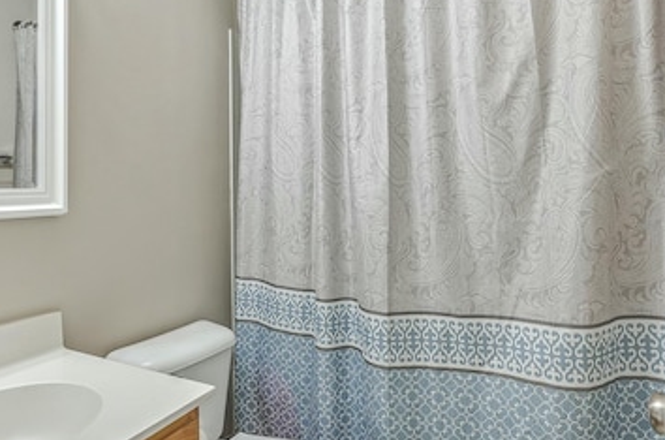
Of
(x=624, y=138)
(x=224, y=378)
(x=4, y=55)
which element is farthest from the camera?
(x=224, y=378)

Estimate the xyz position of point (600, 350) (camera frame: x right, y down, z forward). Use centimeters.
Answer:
(67, 33, 140)

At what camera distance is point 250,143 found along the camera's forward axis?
1.78 m

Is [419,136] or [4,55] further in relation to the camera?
[419,136]

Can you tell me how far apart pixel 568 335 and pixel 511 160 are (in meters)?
0.48

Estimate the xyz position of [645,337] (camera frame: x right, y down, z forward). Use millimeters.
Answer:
(768, 289, 1384)

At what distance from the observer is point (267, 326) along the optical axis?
5.90 feet

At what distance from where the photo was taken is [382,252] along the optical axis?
155 centimetres

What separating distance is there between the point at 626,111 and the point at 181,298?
56.8 inches

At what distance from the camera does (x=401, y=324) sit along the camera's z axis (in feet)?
5.19

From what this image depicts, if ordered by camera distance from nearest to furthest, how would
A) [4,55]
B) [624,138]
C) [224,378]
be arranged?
[4,55], [624,138], [224,378]

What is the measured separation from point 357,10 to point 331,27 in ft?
0.34

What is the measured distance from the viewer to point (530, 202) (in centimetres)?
144

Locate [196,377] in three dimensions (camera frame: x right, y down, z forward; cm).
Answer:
(-43, 48, 149)

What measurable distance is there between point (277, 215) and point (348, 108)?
46cm

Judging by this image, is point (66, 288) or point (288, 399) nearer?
point (66, 288)

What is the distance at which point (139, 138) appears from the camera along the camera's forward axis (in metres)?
1.49

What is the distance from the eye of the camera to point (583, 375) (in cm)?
140

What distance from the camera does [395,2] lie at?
5.08ft

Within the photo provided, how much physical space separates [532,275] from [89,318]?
4.10 ft

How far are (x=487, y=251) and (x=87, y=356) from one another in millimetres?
1132

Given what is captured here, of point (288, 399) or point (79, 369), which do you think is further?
point (288, 399)

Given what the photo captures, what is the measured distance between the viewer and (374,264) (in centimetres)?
157
